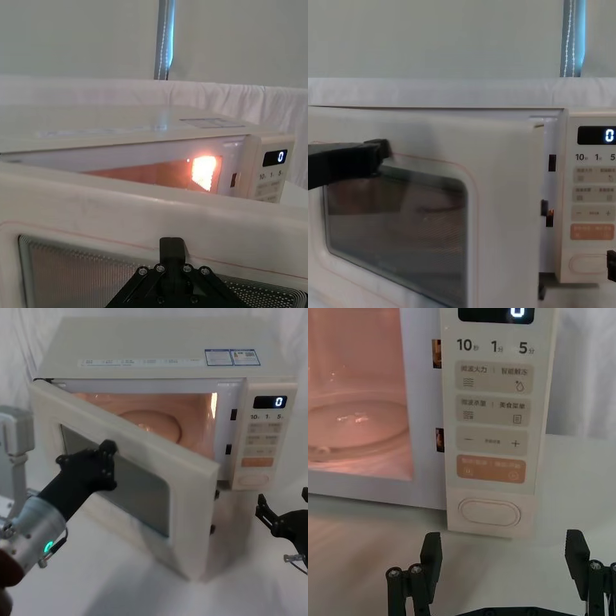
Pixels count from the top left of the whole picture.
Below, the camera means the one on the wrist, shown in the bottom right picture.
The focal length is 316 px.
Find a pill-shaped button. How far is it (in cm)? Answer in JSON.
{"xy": [489, 513], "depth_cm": 28.8}
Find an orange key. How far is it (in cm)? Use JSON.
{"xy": [490, 470], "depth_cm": 26.8}
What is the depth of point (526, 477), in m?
0.266
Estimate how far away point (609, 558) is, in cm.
29.7
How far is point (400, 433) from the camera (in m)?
0.409
